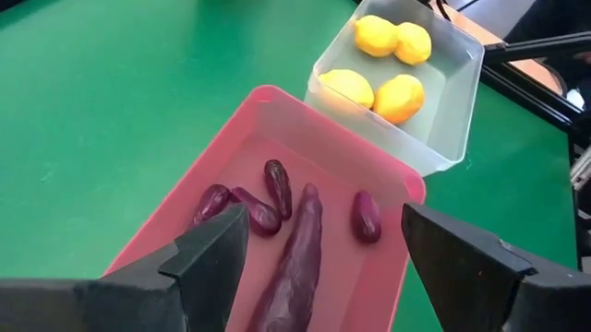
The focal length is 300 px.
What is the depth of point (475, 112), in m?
0.479
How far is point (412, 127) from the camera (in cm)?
41.2
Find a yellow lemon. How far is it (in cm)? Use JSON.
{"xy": [401, 93], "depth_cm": 35.8}
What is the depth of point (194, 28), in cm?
37.8
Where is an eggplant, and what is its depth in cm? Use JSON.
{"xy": [275, 174], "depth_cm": 29.4}
